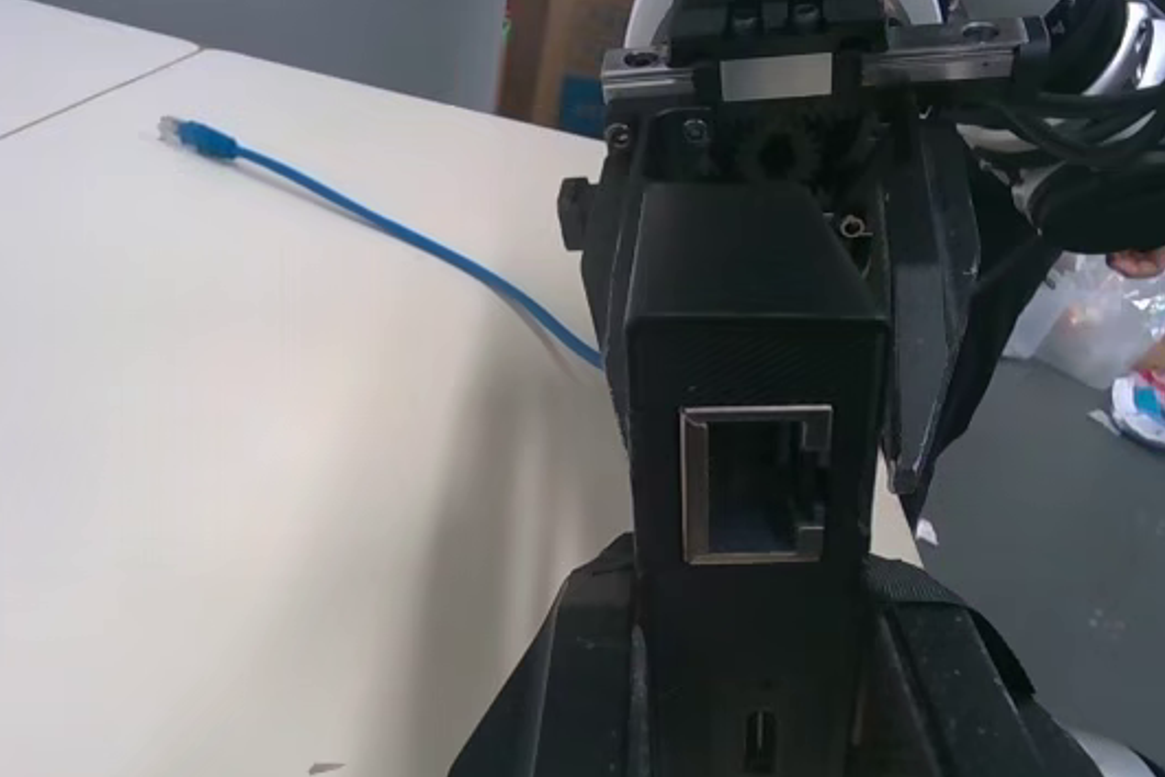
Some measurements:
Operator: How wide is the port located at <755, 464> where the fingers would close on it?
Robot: 1.3 cm
